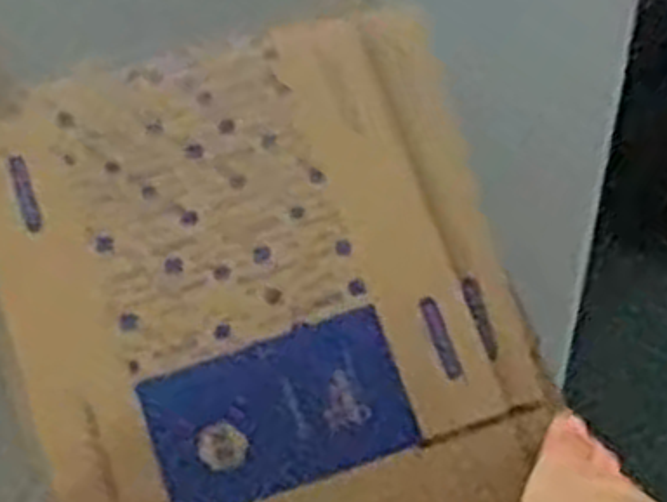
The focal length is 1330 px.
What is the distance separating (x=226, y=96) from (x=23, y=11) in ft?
1.08

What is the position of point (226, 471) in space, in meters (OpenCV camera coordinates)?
(-0.049, 0.102, 0.616)

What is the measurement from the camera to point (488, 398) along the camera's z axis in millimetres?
626

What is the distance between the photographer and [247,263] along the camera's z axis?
0.66 m

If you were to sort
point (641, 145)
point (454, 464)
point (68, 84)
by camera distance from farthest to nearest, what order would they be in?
point (641, 145) → point (68, 84) → point (454, 464)

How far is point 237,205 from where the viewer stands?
0.68 metres

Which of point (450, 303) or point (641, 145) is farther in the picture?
point (641, 145)

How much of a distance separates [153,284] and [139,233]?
0.03 meters

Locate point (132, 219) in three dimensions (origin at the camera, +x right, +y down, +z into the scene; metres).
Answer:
(-0.098, -0.015, 0.677)

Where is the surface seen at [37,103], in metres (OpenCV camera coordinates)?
(-0.149, -0.074, 0.706)

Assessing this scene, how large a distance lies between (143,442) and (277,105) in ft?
0.62

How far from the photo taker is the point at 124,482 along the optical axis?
615 millimetres

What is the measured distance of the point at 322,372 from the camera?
634mm

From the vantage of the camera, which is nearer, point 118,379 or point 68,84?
point 118,379

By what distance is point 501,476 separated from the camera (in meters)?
0.61

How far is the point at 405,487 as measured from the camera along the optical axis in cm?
61.1

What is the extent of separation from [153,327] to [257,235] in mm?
68

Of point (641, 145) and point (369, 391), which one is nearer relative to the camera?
point (369, 391)

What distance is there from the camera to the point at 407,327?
2.102ft

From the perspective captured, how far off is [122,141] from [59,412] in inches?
5.76

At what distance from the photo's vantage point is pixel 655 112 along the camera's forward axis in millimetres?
1414

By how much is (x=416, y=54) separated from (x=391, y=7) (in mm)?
33

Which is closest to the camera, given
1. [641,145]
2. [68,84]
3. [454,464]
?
[454,464]
